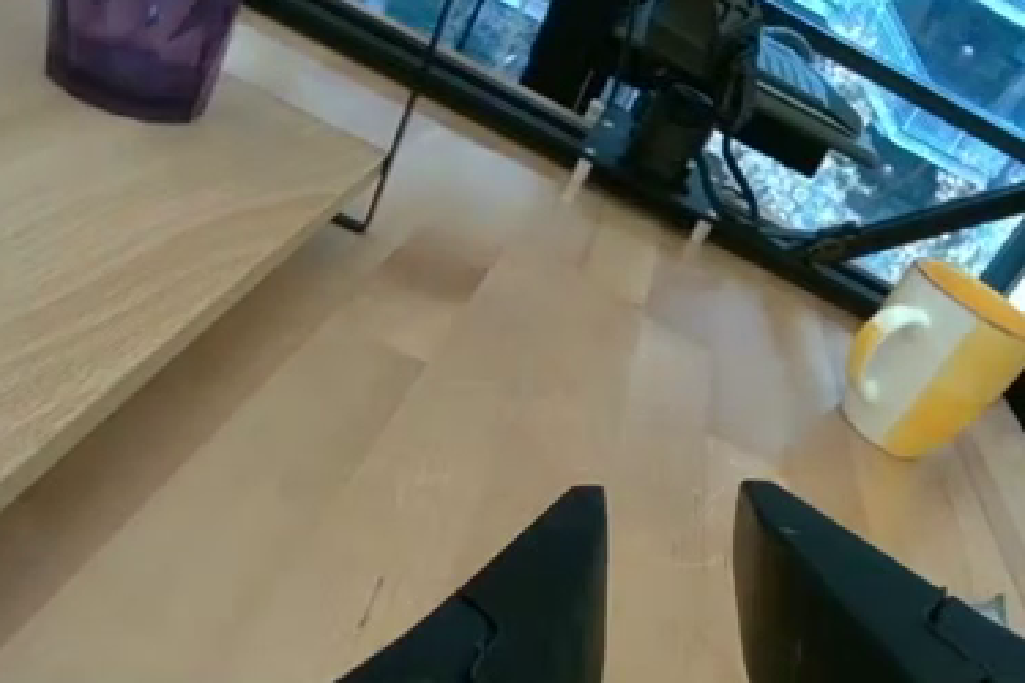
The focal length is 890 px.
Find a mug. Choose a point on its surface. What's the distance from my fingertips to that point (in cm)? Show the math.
Where the fingertips would meet: at (671, 530), depth: about 11.0 cm
Mug: at (949, 342), depth: about 49.4 cm
Ahead = object depth - fingertip depth = 49.4 - 11.0 = 38.4 cm
Right of the fingertips: about 19.1 cm
Down from the fingertips: about -3.7 cm
Total distance = sqrt(ahead^2 + right^2 + down^2) = sqrt(38.4^2 + 19.1^2 + (-3.7)^2) = 43.0 cm
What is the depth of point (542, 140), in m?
0.719
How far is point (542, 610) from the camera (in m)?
0.071
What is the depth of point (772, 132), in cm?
69.0
